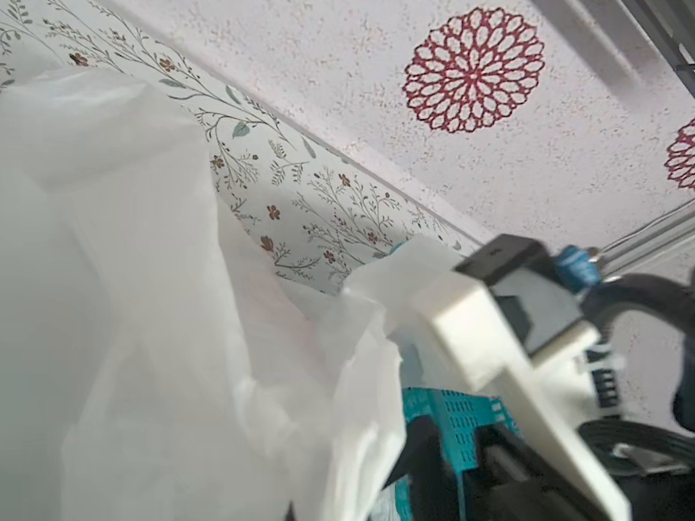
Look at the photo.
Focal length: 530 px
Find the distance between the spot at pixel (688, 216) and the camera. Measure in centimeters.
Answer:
85.8 cm.
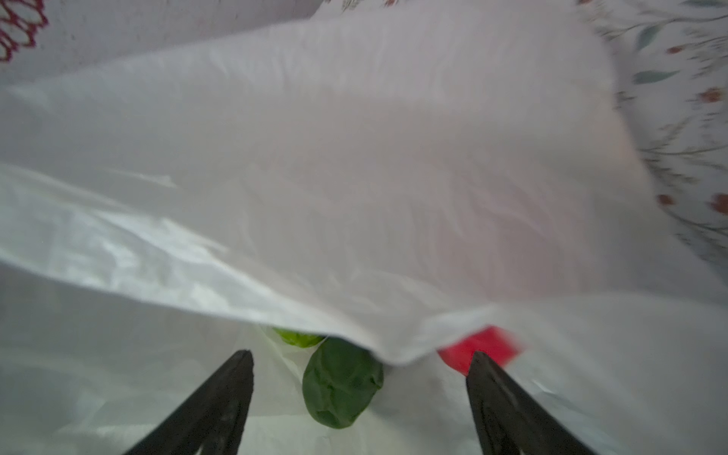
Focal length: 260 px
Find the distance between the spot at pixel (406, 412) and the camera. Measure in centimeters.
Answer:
22.5 cm.
